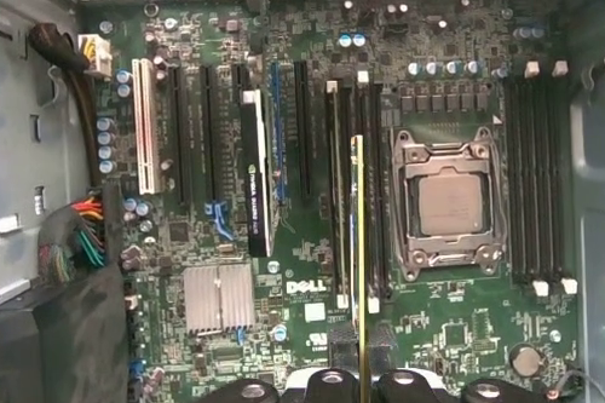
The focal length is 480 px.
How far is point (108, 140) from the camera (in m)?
0.305
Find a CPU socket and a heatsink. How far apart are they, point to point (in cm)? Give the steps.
CPU socket: pixel (449, 203), depth ≈ 32.3 cm
Heatsink: pixel (218, 295), depth ≈ 31.2 cm
Offset in the image plane ≈ 16.4 cm
Depth offset = 32.3 − 31.2 = 1.1 cm
Distance = √(offset in the image plane² + depth offset²) = √(16.4² + 1.1²) = 16.4 cm
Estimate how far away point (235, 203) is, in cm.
31.9
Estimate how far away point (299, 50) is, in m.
0.322
